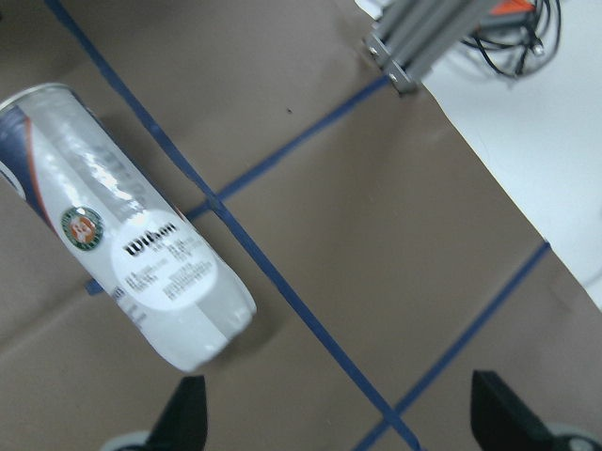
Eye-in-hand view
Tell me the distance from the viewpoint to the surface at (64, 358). That's 321 millimeters.
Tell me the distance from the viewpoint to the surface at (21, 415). That's 308 millimeters.
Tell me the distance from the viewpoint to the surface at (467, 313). That's 407 millimeters.
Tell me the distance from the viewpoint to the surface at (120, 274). That's 276 millimeters.
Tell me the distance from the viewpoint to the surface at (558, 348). That's 424 millimeters.
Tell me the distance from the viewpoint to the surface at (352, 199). That's 397 millimeters.
